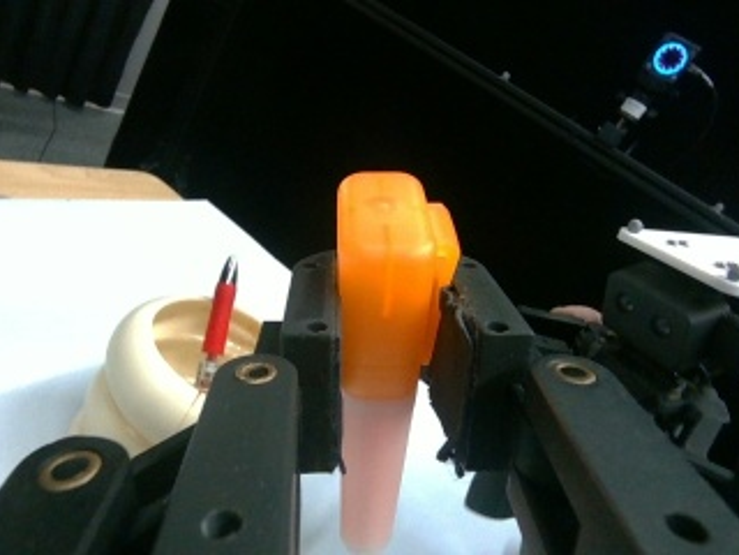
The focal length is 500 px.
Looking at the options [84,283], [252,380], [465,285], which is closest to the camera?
[252,380]

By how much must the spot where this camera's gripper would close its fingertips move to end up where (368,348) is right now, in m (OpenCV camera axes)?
(-0.002, 0.006, -0.017)

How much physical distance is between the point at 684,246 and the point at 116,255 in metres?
0.415

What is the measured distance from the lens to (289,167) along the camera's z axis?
133.0cm

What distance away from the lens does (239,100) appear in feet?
4.524

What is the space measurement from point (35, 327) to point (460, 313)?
32.7cm

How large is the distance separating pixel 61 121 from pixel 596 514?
2.501 m

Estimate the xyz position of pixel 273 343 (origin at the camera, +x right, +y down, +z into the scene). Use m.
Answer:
(-0.017, 0.012, 0.090)

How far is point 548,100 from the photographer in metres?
1.114

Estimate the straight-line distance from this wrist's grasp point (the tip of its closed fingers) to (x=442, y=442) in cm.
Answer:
40.6

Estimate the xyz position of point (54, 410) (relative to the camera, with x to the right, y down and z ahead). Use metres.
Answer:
(-0.180, 0.076, 0.274)

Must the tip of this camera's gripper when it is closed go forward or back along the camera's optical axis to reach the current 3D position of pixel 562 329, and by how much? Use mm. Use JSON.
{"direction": "forward", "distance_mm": 144}

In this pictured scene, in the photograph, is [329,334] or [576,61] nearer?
[329,334]

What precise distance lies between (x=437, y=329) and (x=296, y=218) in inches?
49.80

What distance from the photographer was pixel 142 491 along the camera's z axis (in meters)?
0.061

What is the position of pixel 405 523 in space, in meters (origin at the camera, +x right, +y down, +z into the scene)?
(0.026, 0.178, 0.364)

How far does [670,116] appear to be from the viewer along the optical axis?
1035 millimetres

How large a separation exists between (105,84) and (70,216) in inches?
92.60

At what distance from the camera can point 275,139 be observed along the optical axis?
4.398 ft

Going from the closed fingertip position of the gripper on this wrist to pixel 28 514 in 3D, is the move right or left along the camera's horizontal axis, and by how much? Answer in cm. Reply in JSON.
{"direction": "left", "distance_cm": 3.6}

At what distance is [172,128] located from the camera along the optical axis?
4.818 feet

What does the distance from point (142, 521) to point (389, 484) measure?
8.5 centimetres

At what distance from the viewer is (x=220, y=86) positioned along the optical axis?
140.1cm

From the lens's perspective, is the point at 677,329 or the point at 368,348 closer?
the point at 368,348

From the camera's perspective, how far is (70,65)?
7.135 ft

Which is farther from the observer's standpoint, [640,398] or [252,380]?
[640,398]

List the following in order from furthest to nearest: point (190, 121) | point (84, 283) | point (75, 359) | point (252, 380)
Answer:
point (190, 121) → point (84, 283) → point (75, 359) → point (252, 380)
